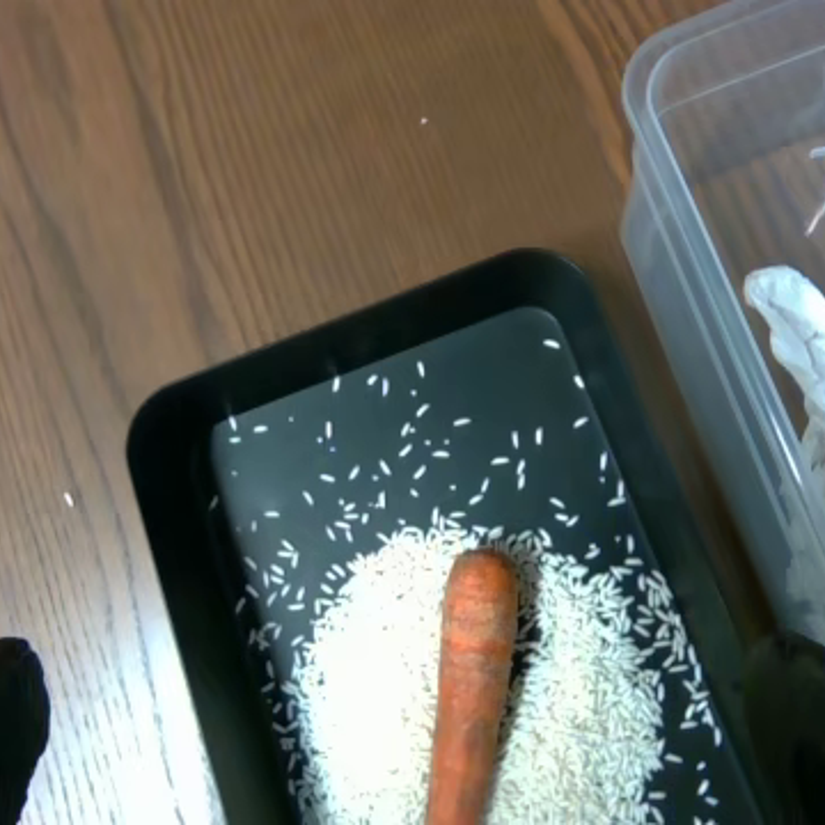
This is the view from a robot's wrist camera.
- How far should you strafe to line up with the carrot at (482, 596)?
- 1.3 in to the right
- How far should you strafe to line up with the black tray at (223, 473)?
- 2.8 in to the left
- How far forward must the end effector still travel before its fingertips come level with the black tray at (223, 473)?
- 8.0 in
- Estimate how far from the lens the carrot at (482, 596) is.
- 10.5 in
